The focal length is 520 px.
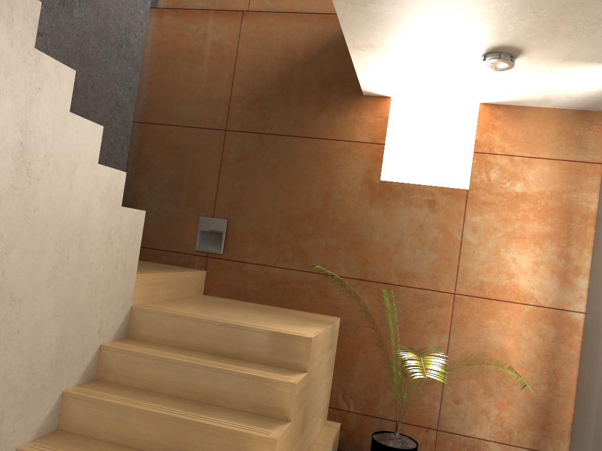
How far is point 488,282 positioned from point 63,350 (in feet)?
8.49

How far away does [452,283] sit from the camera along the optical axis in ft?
11.6

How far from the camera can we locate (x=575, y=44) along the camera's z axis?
2.50 meters

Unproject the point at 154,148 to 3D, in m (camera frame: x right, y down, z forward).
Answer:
(-1.14, -0.61, 4.08)

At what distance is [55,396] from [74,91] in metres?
2.00

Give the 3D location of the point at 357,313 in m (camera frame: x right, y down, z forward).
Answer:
(0.39, 0.62, 3.65)

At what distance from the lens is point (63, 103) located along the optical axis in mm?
2203

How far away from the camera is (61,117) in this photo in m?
2.20

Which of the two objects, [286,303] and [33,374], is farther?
[286,303]

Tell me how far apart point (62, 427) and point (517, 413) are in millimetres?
2706

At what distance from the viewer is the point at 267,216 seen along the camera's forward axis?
151 inches

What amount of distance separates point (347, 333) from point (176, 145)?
1923 millimetres

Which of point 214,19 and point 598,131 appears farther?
point 214,19

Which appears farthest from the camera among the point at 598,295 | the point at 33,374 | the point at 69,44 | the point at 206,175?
the point at 206,175

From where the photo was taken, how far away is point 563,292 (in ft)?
11.1

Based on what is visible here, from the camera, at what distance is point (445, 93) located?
11.4ft

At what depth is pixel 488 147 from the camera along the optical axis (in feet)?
11.6

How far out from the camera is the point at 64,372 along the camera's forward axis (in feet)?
7.98

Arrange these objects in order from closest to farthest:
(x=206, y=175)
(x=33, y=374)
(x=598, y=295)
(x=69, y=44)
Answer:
(x=33, y=374), (x=598, y=295), (x=69, y=44), (x=206, y=175)

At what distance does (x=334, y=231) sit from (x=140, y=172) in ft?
5.28

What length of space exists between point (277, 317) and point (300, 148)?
4.19 feet

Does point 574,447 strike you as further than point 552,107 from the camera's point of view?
No

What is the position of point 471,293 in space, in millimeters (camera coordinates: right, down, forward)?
(1145, 455, 3494)
